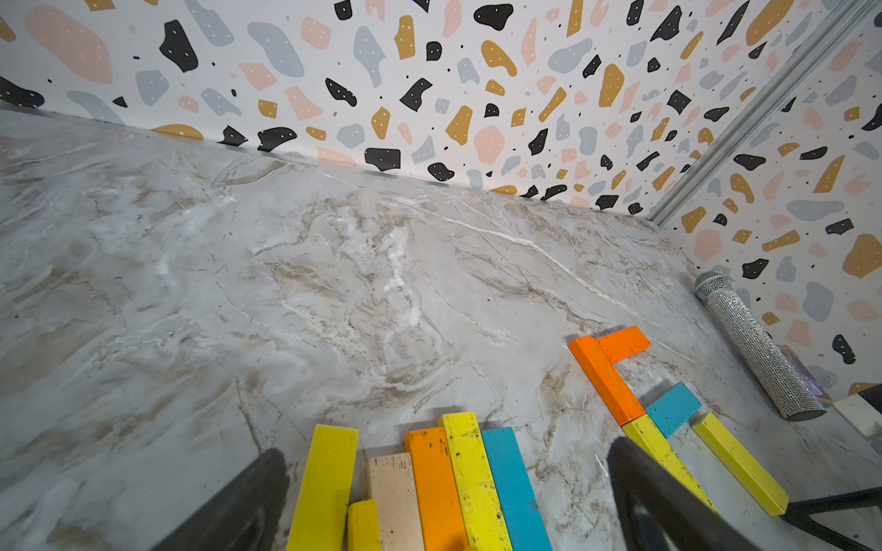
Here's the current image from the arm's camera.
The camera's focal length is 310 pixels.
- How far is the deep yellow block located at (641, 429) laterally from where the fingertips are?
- 19.8 cm to the right
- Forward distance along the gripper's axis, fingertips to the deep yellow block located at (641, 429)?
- 14.5 cm
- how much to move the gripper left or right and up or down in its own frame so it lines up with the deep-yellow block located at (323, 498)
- 6.8 cm to the left, 10.2 cm down
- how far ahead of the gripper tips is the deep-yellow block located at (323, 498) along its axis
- 5.0 cm
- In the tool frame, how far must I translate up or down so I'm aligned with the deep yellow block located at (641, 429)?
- 16.2 cm down
